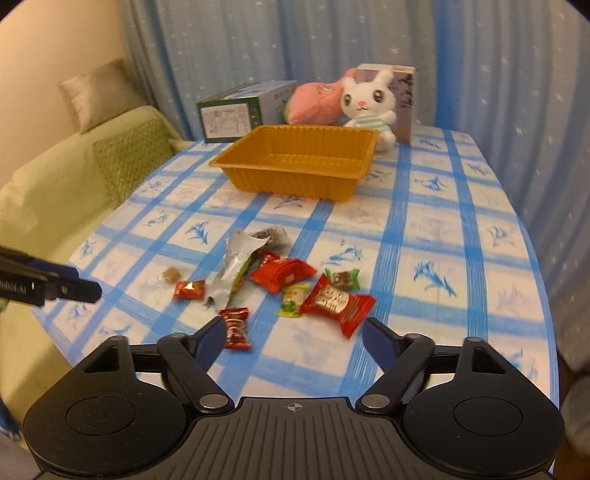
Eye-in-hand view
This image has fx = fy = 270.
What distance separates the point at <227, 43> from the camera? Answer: roughly 0.885 m
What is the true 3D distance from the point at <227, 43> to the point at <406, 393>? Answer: roughly 1.279 m
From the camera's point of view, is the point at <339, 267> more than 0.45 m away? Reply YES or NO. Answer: NO
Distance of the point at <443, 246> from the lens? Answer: roughly 0.344 m
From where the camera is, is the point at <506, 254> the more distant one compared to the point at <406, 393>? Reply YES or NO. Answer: YES
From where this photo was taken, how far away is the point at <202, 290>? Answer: roughly 0.329 m
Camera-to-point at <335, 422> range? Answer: roughly 0.050 m
